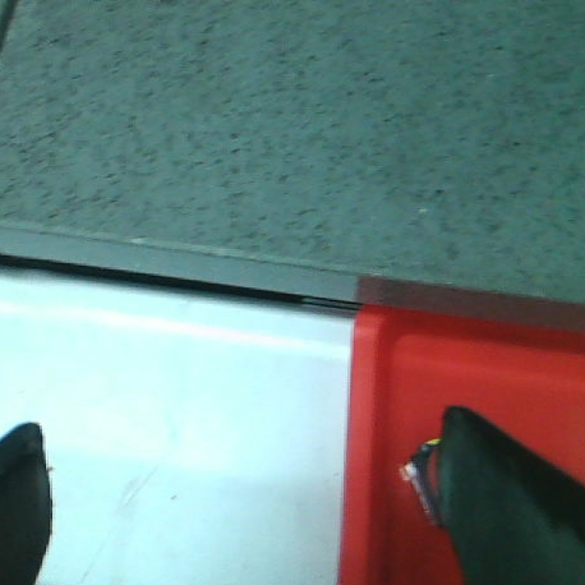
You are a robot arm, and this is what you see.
The forward distance from the fingertips along the gripper's pointing direction to the red tray at 567,392 is 20.4 centimeters.
In this image, the red tray at 567,392 sits on the gripper's right.
